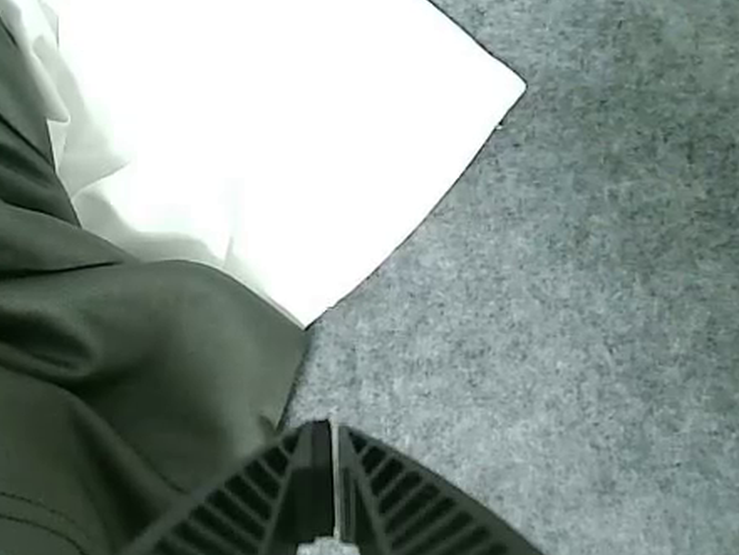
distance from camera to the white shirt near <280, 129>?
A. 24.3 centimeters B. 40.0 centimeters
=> A
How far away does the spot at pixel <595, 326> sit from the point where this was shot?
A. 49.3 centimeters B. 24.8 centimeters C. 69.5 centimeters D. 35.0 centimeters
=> B
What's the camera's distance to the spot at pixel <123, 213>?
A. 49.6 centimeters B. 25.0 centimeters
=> B
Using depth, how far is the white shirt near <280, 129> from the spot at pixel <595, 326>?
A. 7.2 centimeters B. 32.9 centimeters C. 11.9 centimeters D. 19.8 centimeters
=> C
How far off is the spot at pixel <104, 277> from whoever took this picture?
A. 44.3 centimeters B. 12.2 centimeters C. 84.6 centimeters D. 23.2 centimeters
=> D
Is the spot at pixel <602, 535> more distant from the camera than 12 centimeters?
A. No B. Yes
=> B
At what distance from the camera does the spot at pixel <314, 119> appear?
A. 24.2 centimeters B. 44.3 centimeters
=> A
